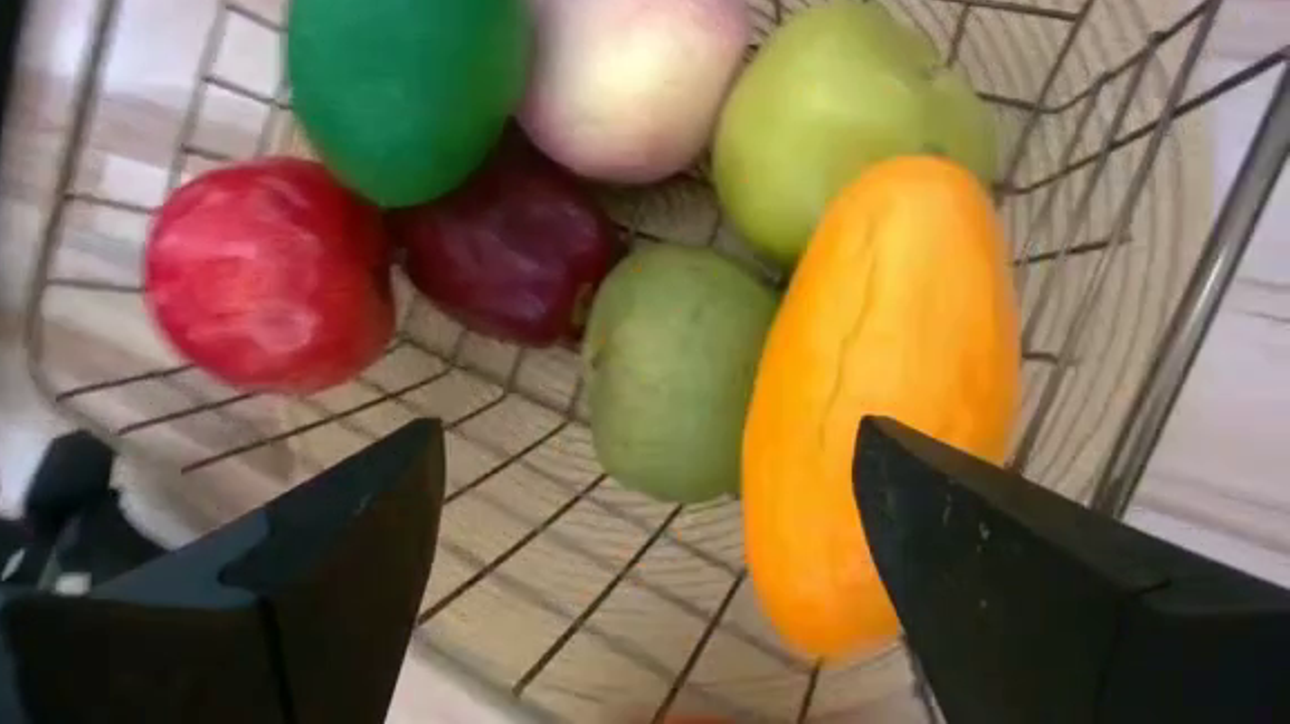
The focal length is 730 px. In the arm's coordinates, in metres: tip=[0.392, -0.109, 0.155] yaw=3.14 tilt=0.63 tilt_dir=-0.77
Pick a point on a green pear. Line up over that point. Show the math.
Green pear: pixel (669, 369)
Spot straight below the gripper: (748, 424)
Error right in the picture: about -0.028 m
Error up in the picture: about 0.013 m
Picture right, in the arm's axes = (cos(yaw), sin(yaw)) = (cos(3.14), sin(3.14)) = (-1.000, 0.002)
Picture up, in the arm's axes = (-sin(yaw), cos(yaw)) = (-0.002, -1.000)
Move = error right * picture right + error up * picture up = -0.028 * (-1.000, 0.002) + 0.013 * (-0.002, -1.000) = (0.028, -0.013) m
Target = tip + move = (0.392, -0.109) + (0.028, -0.013) = (0.420, -0.122) m
Distance to move = sqrt(0.028^2 + (-0.013)^2) = 0.031 m
Already lined up (within 0.02 m)? 0.031 >= 0.02, so no
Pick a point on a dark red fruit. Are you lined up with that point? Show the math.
Dark red fruit: pixel (510, 253)
Spot straight below the gripper: (748, 424)
Error right in the picture: about -0.081 m
Error up in the picture: about 0.049 m
Picture right, in the arm's axes = (cos(yaw), sin(yaw)) = (cos(3.14), sin(3.14)) = (-1.000, 0.002)
Picture up, in the arm's axes = (-sin(yaw), cos(yaw)) = (-0.002, -1.000)
Move = error right * picture right + error up * picture up = -0.081 * (-1.000, 0.002) + 0.049 * (-0.002, -1.000) = (0.081, -0.049) m
Target = tip + move = (0.392, -0.109) + (0.081, -0.049) = (0.473, -0.158) m
Distance to move = sqrt(0.081^2 + (-0.049)^2) = 0.095 m
Lined up (within 0.02 m)? 0.095 >= 0.02, so no
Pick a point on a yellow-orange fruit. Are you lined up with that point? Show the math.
Yellow-orange fruit: pixel (888, 398)
Spot straight below the gripper: (748, 424)
Error right in the picture: about 0.030 m
Error up in the picture: about 0.006 m
Picture right, in the arm's axes = (cos(yaw), sin(yaw)) = (cos(3.14), sin(3.14)) = (-1.000, 0.002)
Picture up, in the arm's axes = (-sin(yaw), cos(yaw)) = (-0.002, -1.000)
Move = error right * picture right + error up * picture up = 0.030 * (-1.000, 0.002) + 0.006 * (-0.002, -1.000) = (-0.030, -0.006) m
Target = tip + move = (0.392, -0.109) + (-0.030, -0.006) = (0.362, -0.115) m
Distance to move = sqrt((-0.030)^2 + (-0.006)^2) = 0.031 m
Lined up (within 0.02 m)? 0.031 >= 0.02, so no
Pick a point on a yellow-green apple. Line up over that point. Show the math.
Yellow-green apple: pixel (843, 108)
Spot straight below the gripper: (748, 424)
Error right in the picture: about 0.019 m
Error up in the picture: about 0.078 m
Picture right, in the arm's axes = (cos(yaw), sin(yaw)) = (cos(3.14), sin(3.14)) = (-1.000, 0.002)
Picture up, in the arm's axes = (-sin(yaw), cos(yaw)) = (-0.002, -1.000)
Move = error right * picture right + error up * picture up = 0.019 * (-1.000, 0.002) + 0.078 * (-0.002, -1.000) = (-0.019, -0.078) m
Target = tip + move = (0.392, -0.109) + (-0.019, -0.078) = (0.373, -0.187) m
Distance to move = sqrt((-0.019)^2 + (-0.078)^2) = 0.080 m
Already lined up (within 0.02 m)? 0.080 >= 0.02, so no
